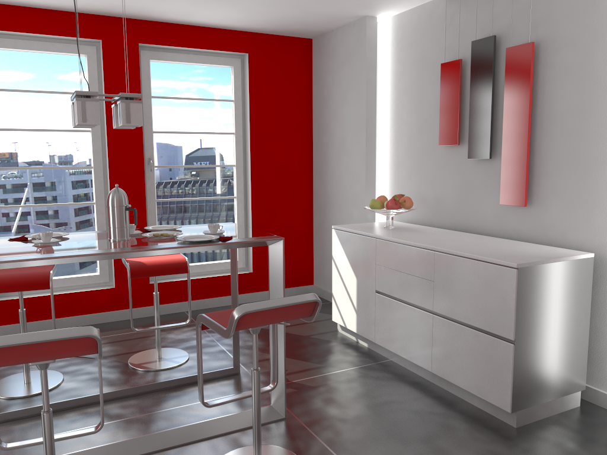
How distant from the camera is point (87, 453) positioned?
8.10 feet

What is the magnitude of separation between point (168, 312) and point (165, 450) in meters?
2.38

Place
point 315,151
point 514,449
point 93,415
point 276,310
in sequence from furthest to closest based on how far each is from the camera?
point 315,151
point 93,415
point 514,449
point 276,310

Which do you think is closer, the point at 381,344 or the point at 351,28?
the point at 381,344

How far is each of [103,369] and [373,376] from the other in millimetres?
1823

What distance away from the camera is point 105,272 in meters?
4.68

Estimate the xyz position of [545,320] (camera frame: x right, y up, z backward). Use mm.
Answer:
(1276, -492, -2771)

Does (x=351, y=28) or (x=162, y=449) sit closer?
(x=162, y=449)

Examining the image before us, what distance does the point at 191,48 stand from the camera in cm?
470

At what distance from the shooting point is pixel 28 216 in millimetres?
4361

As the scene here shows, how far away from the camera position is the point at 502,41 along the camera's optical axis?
3444 millimetres

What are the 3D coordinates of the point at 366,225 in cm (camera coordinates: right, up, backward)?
(50, 2, -419)

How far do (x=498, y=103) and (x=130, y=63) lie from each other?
3.00 m

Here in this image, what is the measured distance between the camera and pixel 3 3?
401 centimetres

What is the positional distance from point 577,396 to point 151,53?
418cm

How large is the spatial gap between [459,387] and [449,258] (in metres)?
0.77

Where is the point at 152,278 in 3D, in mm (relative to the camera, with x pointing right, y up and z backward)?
(-1410, -478, -4896)

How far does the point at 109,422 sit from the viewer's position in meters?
2.84

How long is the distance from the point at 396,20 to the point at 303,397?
3121 millimetres

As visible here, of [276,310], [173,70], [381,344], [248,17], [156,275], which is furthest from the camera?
[173,70]

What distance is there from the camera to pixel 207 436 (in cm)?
267

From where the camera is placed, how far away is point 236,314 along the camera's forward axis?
199cm

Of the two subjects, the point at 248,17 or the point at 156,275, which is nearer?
the point at 156,275
